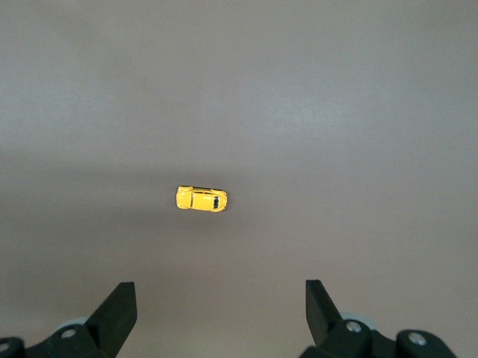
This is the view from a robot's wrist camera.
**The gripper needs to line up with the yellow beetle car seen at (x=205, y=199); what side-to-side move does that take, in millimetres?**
Roughly 57 mm left for the yellow beetle car seen at (x=205, y=199).

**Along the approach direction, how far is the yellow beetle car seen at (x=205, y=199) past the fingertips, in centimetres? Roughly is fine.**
Estimated 41 cm.

